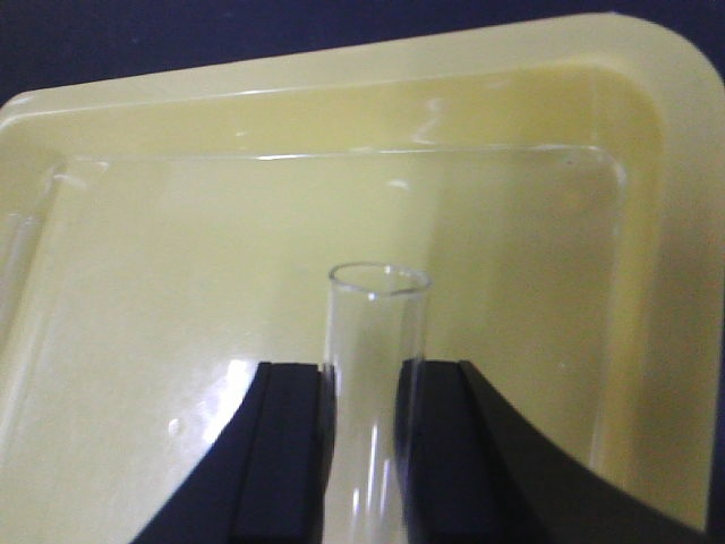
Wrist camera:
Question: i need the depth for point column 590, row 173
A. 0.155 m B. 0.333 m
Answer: A

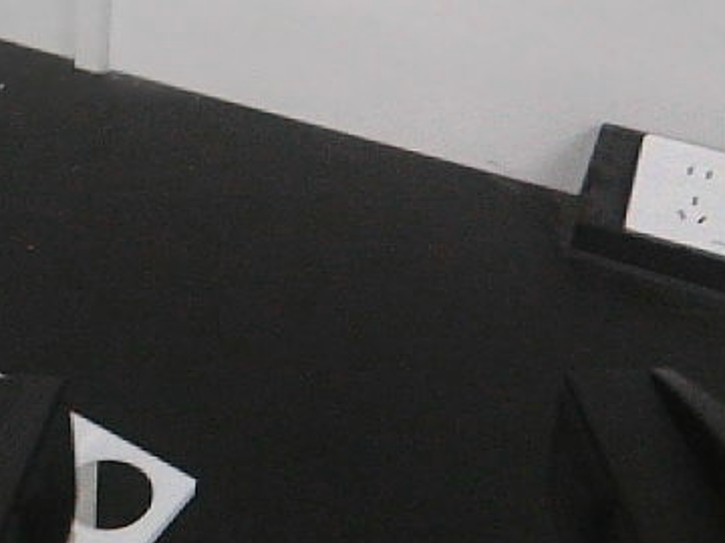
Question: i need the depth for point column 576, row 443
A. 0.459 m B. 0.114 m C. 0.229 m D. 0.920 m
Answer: B

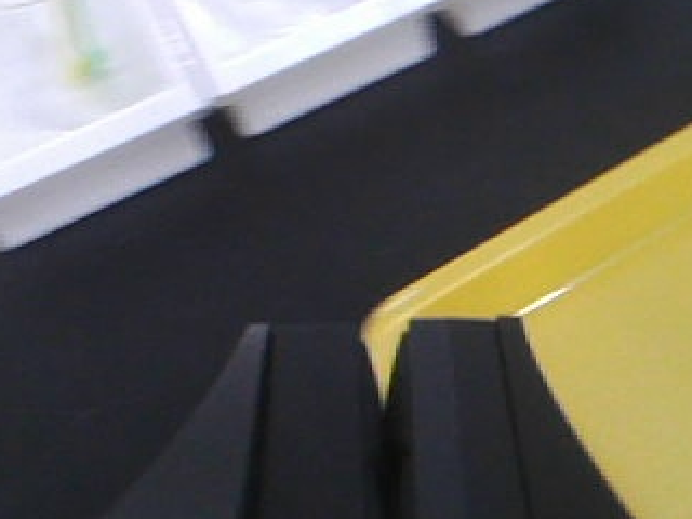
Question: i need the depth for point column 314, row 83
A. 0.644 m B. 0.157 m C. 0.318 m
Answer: A

